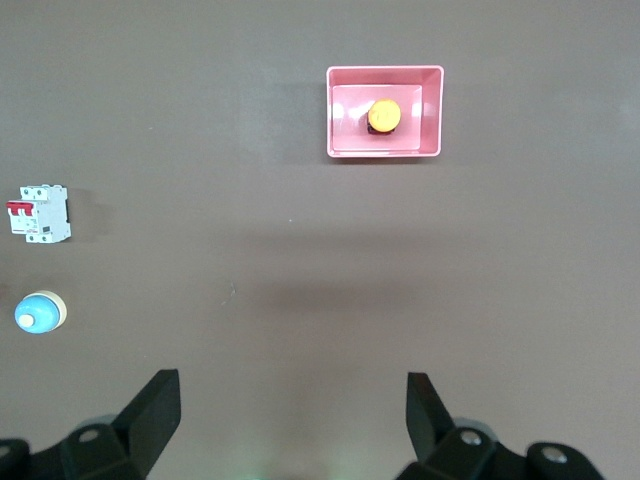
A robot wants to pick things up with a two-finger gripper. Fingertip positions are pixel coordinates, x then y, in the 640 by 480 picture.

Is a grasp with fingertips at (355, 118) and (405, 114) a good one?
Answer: Yes

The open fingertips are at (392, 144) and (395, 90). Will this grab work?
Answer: Yes

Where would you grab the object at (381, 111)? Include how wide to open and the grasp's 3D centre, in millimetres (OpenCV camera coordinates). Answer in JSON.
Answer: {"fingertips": [[367, 98], [393, 136]], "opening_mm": 59, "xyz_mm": [76, -160, 501]}

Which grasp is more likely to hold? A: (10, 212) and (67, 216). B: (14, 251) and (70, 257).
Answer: A

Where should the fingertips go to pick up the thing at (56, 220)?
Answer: [[32, 182], [49, 245]]

